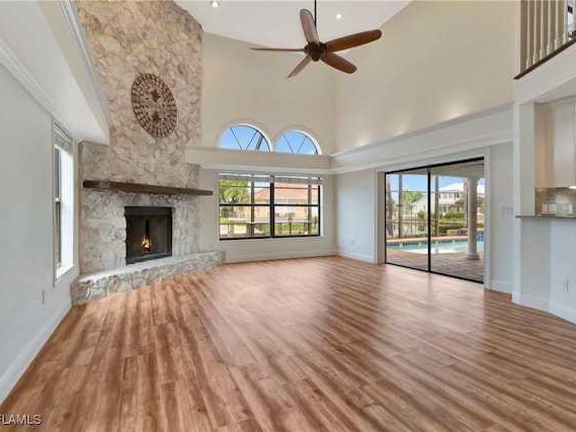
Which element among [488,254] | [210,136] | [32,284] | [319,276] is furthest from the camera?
[210,136]

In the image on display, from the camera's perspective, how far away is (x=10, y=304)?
2.32 m

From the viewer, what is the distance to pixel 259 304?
4.18 m

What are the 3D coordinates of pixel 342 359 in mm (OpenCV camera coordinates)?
(459, 1201, 2566)

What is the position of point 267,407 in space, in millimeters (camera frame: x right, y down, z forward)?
(-127, 1215, 1962)

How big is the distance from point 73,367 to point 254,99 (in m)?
6.59

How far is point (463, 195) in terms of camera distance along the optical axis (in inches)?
238

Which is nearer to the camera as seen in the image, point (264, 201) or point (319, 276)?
point (319, 276)

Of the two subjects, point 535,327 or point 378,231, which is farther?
point 378,231

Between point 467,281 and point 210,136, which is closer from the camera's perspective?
point 467,281

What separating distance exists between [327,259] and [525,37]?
5.66 meters

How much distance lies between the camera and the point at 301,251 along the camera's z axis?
27.2ft

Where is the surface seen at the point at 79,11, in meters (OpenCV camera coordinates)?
(-3.07, -3.02, 4.62)

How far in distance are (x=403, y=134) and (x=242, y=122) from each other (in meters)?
3.73

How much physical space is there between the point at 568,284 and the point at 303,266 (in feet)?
14.9

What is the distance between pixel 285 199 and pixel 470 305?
5.15 metres

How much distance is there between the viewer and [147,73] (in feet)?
18.9

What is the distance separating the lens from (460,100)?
17.0 feet

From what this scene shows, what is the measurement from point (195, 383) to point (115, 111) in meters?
4.78

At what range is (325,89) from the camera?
331 inches

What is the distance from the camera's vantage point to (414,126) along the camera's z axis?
6.08 m

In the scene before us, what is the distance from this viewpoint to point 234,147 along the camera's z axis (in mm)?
7433

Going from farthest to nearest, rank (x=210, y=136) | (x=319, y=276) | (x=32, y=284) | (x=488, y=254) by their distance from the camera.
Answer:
(x=210, y=136)
(x=319, y=276)
(x=488, y=254)
(x=32, y=284)
